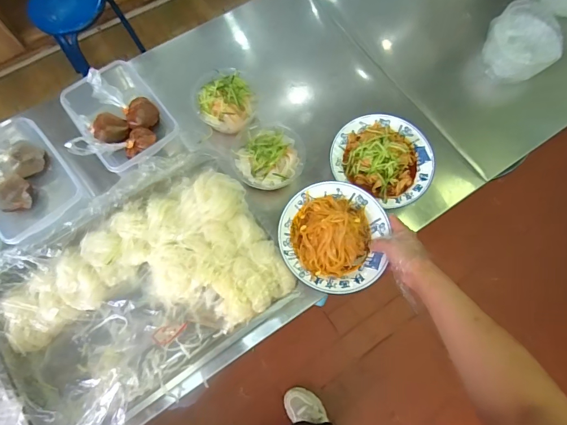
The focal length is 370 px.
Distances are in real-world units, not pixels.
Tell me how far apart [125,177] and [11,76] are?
5.175 ft

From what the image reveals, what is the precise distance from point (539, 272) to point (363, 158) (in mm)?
1563

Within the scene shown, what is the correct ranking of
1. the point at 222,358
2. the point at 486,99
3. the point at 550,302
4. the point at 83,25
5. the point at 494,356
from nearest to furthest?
the point at 494,356
the point at 222,358
the point at 486,99
the point at 83,25
the point at 550,302

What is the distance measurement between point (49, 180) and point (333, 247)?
0.58 metres

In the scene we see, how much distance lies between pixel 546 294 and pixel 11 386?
200.7 cm

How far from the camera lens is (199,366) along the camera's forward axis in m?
0.62

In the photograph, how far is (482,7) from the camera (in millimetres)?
1190

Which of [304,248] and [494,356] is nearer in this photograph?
[494,356]

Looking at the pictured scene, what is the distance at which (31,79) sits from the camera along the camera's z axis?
176.4cm

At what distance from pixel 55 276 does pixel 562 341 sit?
1.98m

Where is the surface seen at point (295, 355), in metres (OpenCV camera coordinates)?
(0.043, 0.511, 1.324)

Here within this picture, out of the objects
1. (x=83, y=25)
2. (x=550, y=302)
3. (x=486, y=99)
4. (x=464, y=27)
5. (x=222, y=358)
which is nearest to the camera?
(x=222, y=358)

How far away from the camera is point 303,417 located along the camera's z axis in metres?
1.21

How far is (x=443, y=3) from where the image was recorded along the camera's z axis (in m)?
1.31

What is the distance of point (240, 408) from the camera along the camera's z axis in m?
1.31

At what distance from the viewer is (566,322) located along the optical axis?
5.386ft

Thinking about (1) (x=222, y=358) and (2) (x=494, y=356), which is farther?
(1) (x=222, y=358)

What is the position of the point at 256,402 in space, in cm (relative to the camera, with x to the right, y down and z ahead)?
(-9.7, 67.1, 130.5)

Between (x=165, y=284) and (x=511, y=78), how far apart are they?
846mm

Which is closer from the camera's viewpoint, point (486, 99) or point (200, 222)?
point (200, 222)

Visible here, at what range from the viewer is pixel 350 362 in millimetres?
1334

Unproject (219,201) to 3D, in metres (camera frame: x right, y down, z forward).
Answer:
(-0.113, -0.020, 0.660)

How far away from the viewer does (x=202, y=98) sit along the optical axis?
0.74 metres
